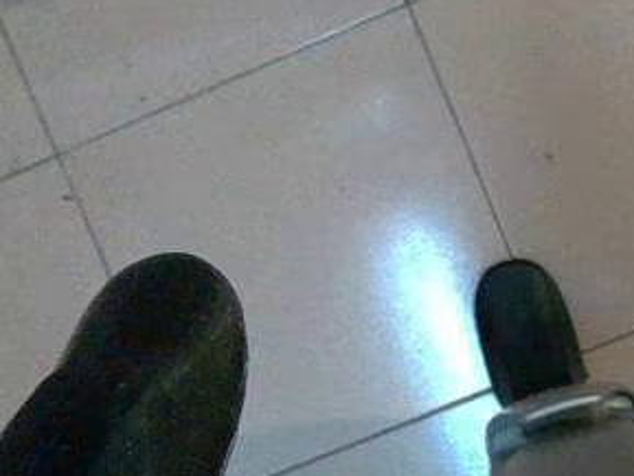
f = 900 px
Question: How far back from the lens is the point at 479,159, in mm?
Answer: About 645 mm from the camera.

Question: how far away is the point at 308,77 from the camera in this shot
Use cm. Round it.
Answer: Somewhere near 67 cm.

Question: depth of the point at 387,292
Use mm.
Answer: 664 mm, roughly.

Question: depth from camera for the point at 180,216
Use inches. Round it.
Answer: The depth is 27 in.

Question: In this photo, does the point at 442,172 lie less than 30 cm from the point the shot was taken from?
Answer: No

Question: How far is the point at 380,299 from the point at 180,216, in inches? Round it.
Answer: Best guess: 6 in.

